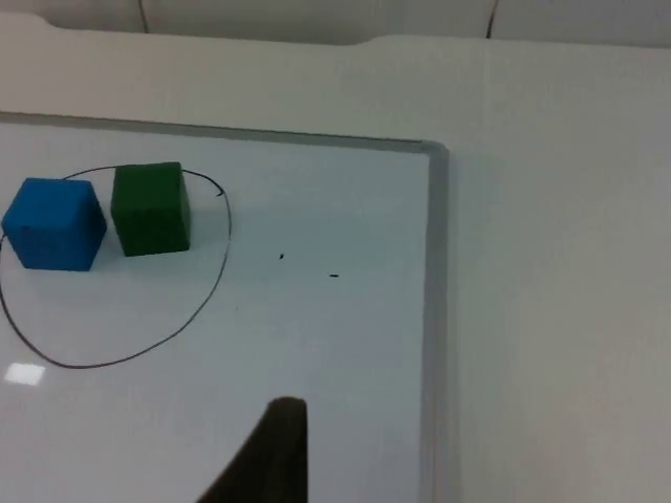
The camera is 368 millimeters above the table.
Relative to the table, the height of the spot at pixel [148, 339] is 0 millimeters.
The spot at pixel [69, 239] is 39 millimeters above the table.
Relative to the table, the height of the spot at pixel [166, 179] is 57 millimeters.
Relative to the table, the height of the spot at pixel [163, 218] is 44 millimeters.
